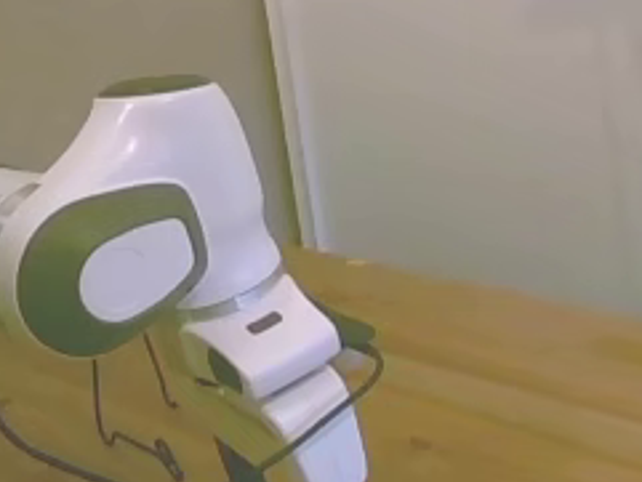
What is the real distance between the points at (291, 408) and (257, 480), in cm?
17.6
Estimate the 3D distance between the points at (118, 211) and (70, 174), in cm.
3.7
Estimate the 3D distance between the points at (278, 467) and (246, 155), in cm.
18.9
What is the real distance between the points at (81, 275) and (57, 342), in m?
0.039
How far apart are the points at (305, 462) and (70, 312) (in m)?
0.159
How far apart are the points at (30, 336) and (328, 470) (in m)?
0.183
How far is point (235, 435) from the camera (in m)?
0.674
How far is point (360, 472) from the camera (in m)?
0.603
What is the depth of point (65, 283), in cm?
52.6
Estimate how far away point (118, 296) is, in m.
0.543
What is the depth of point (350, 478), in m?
0.599
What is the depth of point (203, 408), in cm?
71.0
